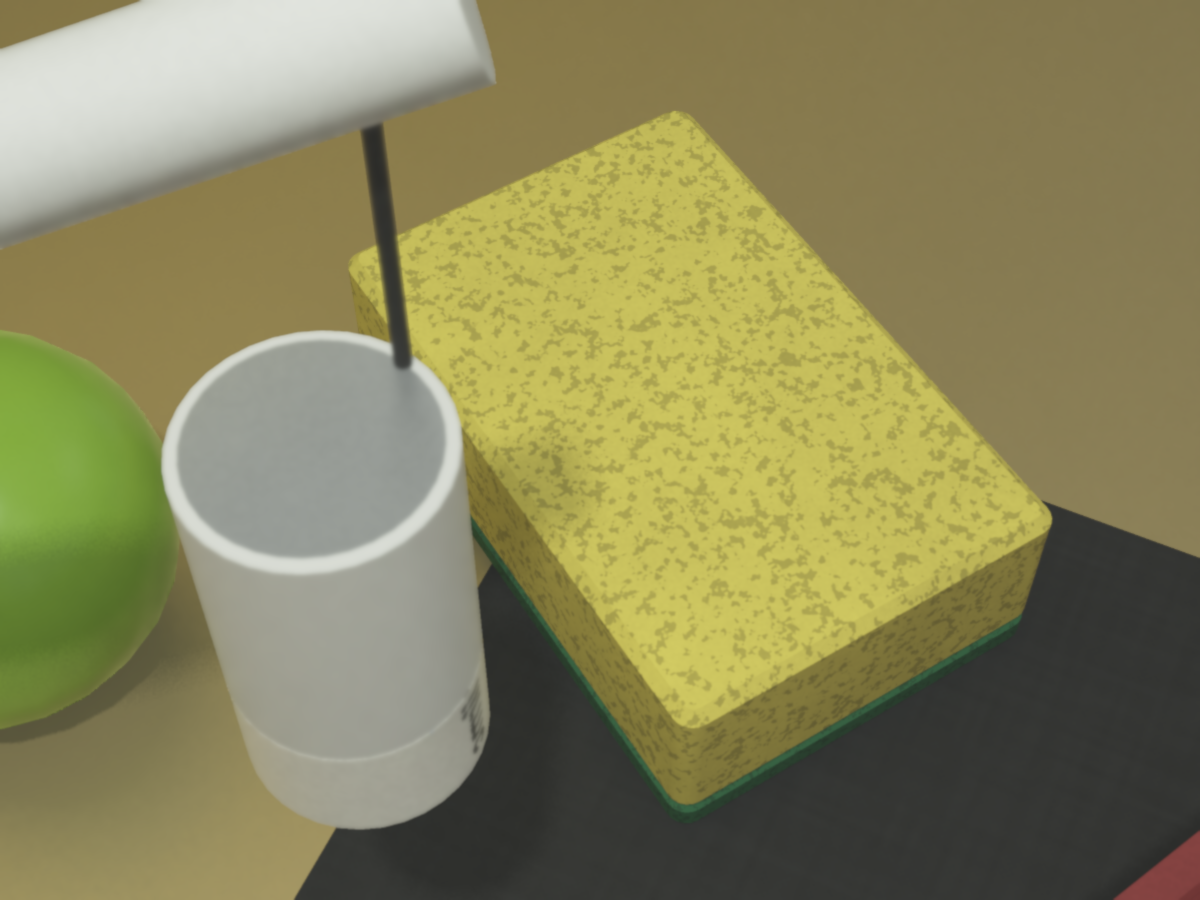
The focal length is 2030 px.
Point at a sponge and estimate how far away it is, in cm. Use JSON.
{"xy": [705, 460], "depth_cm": 33.2}
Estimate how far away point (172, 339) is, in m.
0.39
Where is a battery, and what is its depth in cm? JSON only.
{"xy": [335, 572], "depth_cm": 16.9}
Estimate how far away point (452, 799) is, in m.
0.34
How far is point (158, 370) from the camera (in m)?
0.39
